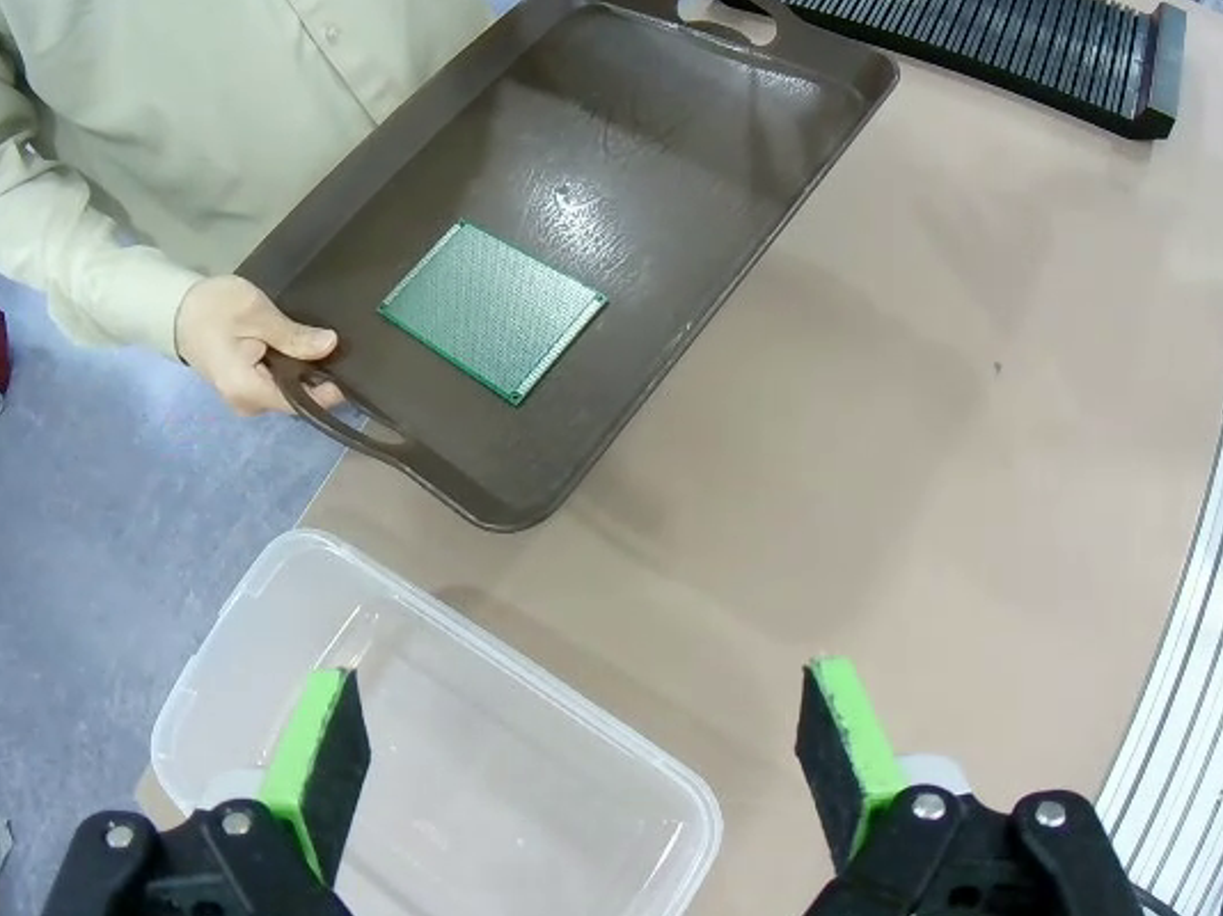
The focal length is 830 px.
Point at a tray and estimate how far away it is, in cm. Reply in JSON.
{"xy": [745, 99], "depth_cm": 49.5}
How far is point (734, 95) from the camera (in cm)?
49.9
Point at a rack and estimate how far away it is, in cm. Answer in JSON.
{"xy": [951, 17], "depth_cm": 65.7}
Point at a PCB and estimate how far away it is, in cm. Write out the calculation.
Location: (491, 310)
Edges: (453, 362), (526, 254)
Size in pixels = √((526 - 453)² + (362 - 254)²) = 130 px
Physical size ≈ 7.8 cm
Distance = focal length · physical size / size in pixels = 830 · 7.8 / 130 = 49.8 cm
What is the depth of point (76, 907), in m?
0.071
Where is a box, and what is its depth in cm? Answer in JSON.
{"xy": [422, 782], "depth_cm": 51.7}
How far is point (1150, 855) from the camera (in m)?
0.489
